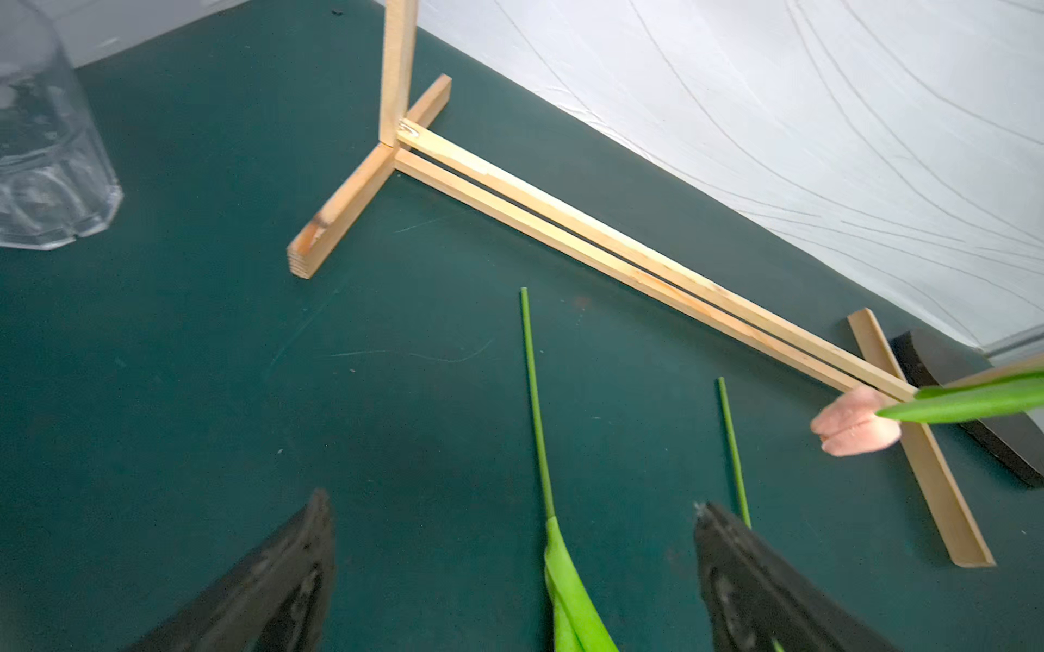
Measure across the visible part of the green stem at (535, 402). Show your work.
Real size ≈ 15.8 cm
Endpoints: (521, 287), (550, 518)
Apparent size = √((550 - 521)² + (518 - 287)²) = 233 px
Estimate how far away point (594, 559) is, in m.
0.215
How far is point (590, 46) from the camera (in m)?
0.451
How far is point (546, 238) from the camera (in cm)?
33.2
